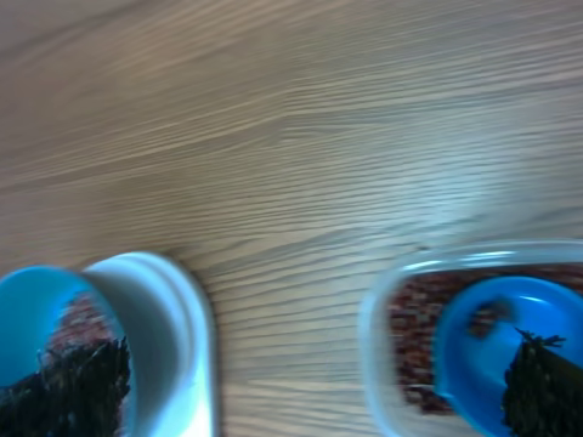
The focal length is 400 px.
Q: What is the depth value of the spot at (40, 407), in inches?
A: 2.8in
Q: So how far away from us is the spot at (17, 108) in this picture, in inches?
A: 18.8in
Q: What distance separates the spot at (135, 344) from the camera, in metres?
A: 0.271m
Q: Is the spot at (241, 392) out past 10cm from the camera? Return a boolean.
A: true
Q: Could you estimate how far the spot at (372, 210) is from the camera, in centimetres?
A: 30.3cm
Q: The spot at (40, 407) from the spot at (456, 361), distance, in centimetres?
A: 22.0cm
